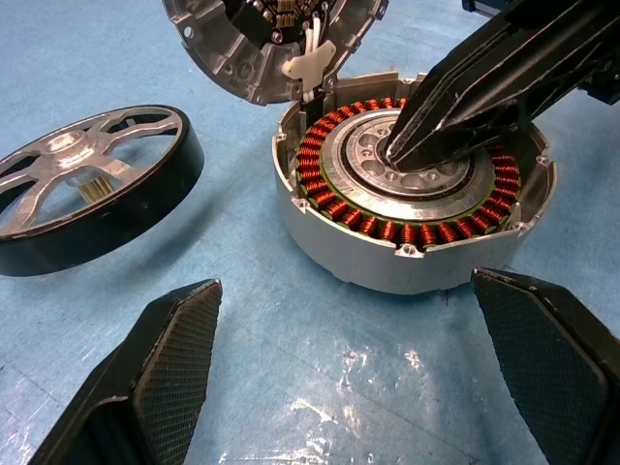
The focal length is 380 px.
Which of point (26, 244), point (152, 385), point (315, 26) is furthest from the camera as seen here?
point (315, 26)

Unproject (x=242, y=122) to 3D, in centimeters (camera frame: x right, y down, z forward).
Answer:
(-3.4, -5.7, 18.9)

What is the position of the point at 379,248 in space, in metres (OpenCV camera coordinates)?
(0.018, 0.003, 0.102)

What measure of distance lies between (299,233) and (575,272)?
10.4 centimetres

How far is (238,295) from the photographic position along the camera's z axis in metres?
0.131

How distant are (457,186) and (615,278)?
7.4 centimetres

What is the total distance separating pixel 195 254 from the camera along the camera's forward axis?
0.140 meters

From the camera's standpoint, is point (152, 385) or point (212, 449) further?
point (212, 449)

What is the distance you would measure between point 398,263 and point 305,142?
0.201 feet

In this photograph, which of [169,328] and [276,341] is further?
[276,341]

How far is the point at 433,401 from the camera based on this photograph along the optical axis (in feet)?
0.367

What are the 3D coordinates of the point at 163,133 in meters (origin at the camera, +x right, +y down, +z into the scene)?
(-0.054, -0.038, 0.140)

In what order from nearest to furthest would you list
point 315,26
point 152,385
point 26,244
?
1. point 152,385
2. point 26,244
3. point 315,26

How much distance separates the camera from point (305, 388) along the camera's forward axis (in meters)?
0.113

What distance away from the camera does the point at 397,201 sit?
4.72 inches

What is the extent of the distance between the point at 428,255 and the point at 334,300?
1.59 inches

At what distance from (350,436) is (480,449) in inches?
1.43

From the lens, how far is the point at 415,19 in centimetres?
25.9

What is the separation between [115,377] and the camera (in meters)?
0.063

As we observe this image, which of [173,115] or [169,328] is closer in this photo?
[169,328]

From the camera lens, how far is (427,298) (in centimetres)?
13.0

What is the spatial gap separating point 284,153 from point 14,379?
0.111 m

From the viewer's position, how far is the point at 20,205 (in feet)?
0.367
